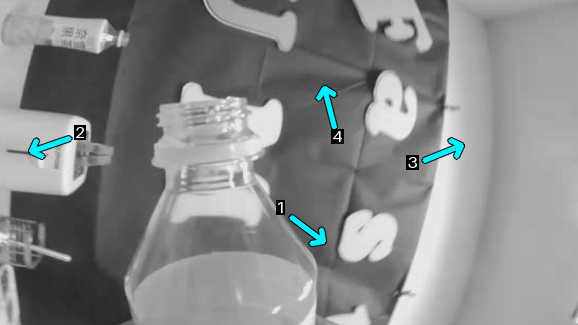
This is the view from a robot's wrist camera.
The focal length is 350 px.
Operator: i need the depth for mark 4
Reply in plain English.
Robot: That's 0.987 m.
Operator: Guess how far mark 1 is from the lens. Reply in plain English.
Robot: The depth is 1.030 m.
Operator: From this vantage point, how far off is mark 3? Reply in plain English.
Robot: Approximately 1.636 m.
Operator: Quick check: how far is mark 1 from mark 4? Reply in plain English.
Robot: I'd say 0.523 m.
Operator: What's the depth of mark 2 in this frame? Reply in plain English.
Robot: 0.367 m from the camera.
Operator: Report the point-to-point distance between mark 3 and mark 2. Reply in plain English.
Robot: It's about 1.781 m.
